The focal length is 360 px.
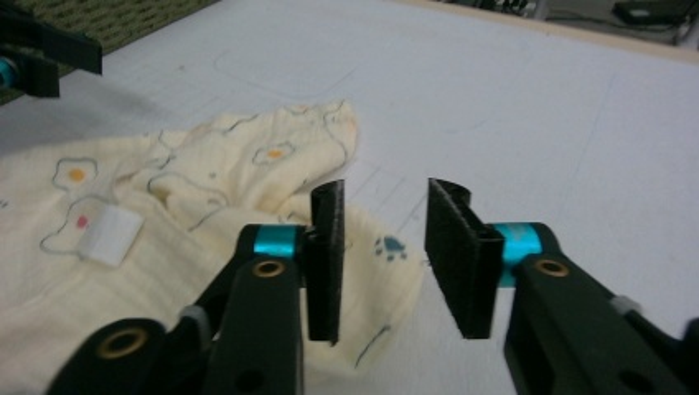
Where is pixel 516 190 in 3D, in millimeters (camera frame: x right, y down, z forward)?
(109, -4, 232)

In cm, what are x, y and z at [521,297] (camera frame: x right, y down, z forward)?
(3.2, 1.9, 6.7)

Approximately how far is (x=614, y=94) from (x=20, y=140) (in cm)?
49.9

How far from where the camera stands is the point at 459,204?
8.7 cm

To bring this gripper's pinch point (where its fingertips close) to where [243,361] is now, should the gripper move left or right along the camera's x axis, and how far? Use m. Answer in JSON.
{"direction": "left", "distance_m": 0.023}

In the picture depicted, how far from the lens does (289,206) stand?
224mm

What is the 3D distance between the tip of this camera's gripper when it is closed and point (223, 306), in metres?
0.057

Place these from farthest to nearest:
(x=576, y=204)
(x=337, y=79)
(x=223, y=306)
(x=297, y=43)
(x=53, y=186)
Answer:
(x=297, y=43) → (x=337, y=79) → (x=53, y=186) → (x=576, y=204) → (x=223, y=306)

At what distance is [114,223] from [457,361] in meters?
0.207

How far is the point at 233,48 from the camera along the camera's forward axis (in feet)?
1.279

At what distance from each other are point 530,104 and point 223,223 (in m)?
0.253

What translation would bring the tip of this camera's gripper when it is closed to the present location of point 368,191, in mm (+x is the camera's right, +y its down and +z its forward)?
(4, -10, 127)

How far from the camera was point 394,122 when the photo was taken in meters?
0.286

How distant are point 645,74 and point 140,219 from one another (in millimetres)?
411

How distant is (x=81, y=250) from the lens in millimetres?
211

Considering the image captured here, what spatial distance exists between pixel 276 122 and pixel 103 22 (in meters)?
0.266

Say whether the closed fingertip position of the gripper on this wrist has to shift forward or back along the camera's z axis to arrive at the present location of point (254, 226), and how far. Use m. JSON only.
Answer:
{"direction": "back", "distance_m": 0.030}

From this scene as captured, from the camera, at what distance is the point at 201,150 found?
0.820ft

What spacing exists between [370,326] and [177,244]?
113 mm

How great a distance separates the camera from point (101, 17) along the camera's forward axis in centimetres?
38.0

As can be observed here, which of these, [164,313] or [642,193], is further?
[642,193]

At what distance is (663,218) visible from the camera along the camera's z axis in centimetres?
21.1

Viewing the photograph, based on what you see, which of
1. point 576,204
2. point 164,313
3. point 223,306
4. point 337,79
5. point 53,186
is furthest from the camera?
point 337,79

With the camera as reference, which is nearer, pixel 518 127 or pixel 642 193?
pixel 642 193

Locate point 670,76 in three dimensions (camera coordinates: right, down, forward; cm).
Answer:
(27.4, -10.3, 30.5)

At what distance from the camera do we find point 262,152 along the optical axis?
25.2 cm
